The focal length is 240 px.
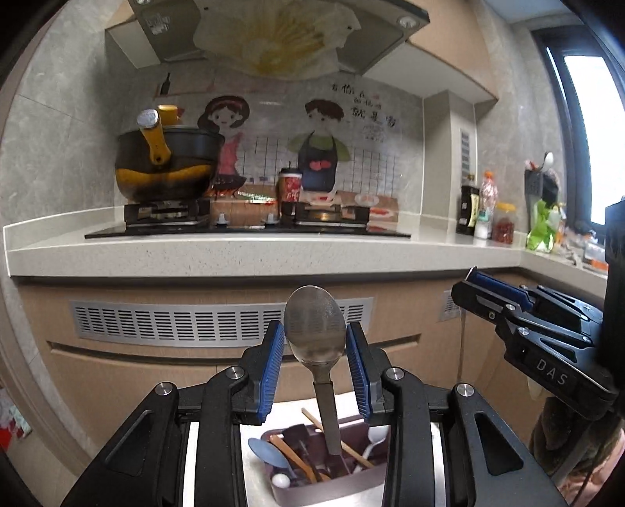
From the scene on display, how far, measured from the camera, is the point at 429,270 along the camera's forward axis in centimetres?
42.7

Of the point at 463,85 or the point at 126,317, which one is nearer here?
the point at 126,317

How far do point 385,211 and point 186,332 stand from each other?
921mm

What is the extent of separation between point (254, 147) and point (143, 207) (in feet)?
1.62

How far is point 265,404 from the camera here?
0.241ft

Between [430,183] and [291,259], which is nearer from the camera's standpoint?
[291,259]

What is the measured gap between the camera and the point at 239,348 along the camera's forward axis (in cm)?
38.2

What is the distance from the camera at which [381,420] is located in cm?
6.7

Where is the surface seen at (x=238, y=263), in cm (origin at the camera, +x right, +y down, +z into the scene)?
(-10.5, -0.1, 32.4)

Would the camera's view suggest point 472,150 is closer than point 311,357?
No

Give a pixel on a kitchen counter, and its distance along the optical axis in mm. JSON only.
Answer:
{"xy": [254, 249], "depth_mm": 326}

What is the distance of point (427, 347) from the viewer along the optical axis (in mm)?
520

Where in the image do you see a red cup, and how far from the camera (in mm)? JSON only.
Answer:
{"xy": [289, 187], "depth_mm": 811}

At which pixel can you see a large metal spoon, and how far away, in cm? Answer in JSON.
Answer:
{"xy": [316, 331], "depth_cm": 13.1}

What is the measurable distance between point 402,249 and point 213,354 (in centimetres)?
37.6

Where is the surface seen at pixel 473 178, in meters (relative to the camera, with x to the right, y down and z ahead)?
(0.679, -0.361, 0.807)

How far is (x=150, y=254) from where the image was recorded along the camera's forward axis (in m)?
0.28

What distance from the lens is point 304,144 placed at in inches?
33.84

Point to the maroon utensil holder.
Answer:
(332, 489)

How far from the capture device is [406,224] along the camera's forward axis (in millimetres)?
1053

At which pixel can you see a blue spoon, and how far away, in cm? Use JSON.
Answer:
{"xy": [265, 452], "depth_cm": 21.0}

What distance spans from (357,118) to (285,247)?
33.12 inches
